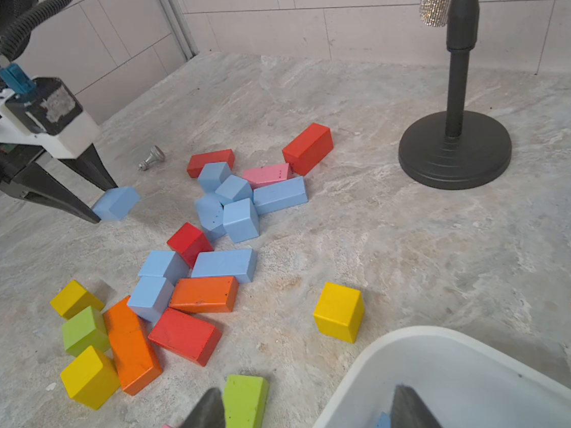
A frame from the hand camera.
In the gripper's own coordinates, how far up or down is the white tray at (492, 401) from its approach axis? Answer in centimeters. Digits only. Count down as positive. 10
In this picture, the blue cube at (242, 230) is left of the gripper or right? left
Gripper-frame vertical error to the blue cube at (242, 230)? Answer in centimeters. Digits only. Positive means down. 10
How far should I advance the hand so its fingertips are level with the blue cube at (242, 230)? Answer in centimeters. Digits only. 26
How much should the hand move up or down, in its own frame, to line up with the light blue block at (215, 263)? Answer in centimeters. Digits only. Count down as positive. 12
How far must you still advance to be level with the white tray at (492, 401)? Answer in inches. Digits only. 3
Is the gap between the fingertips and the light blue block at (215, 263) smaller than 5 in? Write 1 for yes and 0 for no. 0
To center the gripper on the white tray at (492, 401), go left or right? right
